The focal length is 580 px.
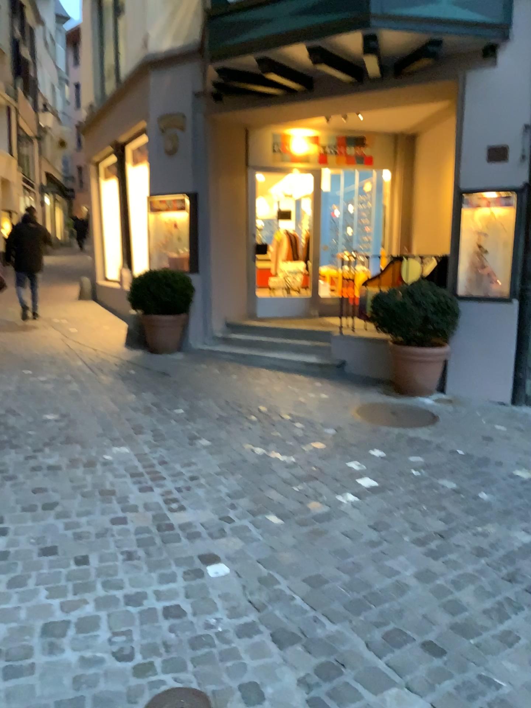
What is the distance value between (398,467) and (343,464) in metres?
0.34

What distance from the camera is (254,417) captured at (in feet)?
14.8

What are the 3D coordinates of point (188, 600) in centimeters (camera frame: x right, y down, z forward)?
(-29, 95, 219)

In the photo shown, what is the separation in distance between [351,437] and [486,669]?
2.33 metres

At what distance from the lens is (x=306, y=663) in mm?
1886

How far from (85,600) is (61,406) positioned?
105 inches

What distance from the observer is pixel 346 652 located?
1938 millimetres

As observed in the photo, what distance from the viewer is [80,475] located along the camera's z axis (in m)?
3.31

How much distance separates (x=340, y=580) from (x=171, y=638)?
0.73m

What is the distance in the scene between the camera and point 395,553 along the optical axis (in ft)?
8.54

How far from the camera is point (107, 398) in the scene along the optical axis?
16.1 ft

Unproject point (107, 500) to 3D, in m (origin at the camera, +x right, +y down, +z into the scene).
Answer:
(-0.81, 0.80, 3.02)

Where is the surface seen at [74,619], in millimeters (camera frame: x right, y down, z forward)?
(-667, 961, 2053)

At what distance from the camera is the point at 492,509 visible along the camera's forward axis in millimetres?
3094

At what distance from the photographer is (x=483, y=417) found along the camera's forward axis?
4.75 meters

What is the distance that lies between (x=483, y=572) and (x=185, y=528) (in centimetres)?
134

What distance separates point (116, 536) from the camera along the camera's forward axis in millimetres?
2658
